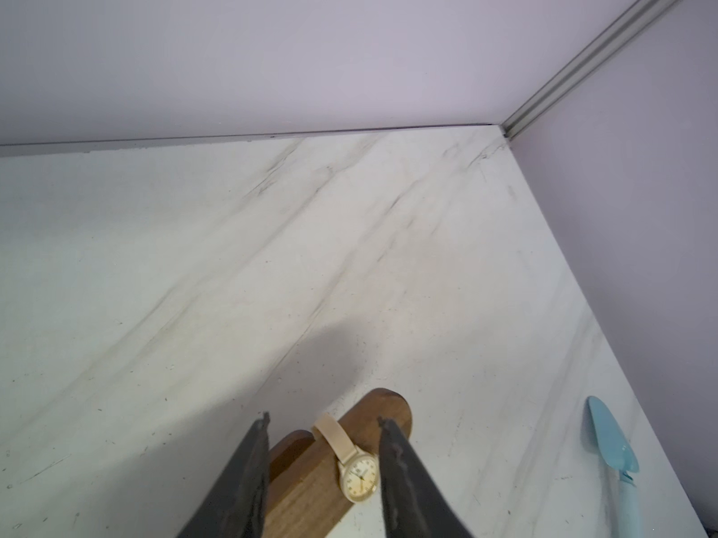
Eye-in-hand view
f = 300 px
> Camera-to-spot at [650, 483] range (inches)?
19.2 inches.
> Find out if the blue scoop at [614, 456] is farther than 41 inches from the camera
Answer yes or no.
No.
> Estimate how far from the lens the spot at [520, 441] is. Answer in inches.
16.3 inches.
> How far is the spot at [514, 61] from the blue scoop at [614, 456] (inches)?
21.4 inches.
